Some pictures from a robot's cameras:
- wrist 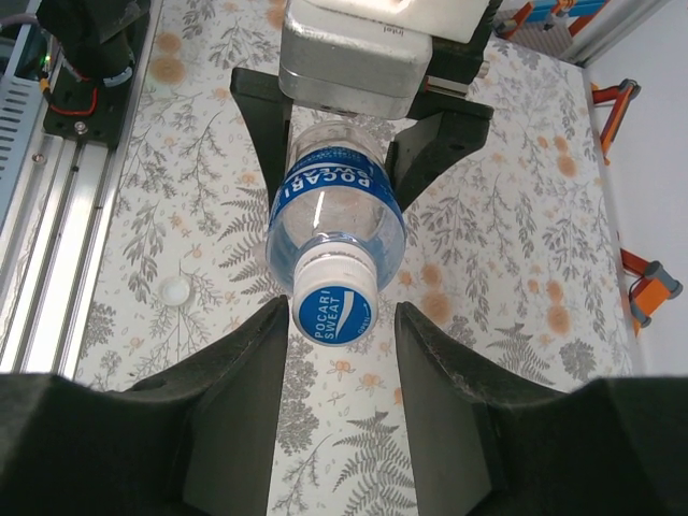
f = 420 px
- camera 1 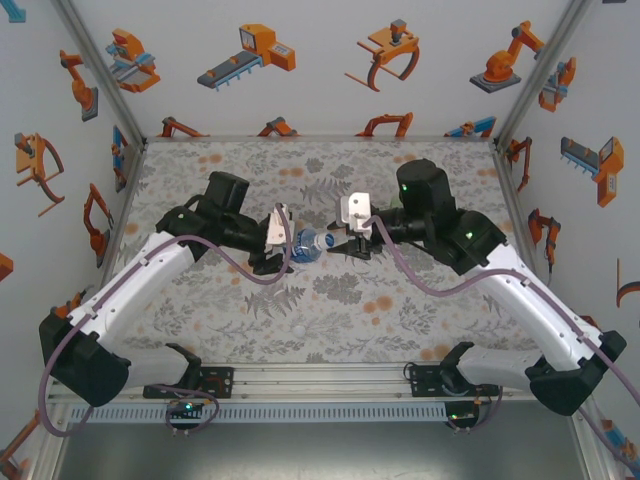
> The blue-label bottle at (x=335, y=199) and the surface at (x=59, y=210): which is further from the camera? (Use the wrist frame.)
the surface at (x=59, y=210)
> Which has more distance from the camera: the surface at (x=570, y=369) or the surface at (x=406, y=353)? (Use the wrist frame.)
the surface at (x=570, y=369)
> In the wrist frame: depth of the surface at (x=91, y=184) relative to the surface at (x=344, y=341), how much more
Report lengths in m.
0.29 m
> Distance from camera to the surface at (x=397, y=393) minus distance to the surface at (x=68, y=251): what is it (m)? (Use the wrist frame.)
0.07 m
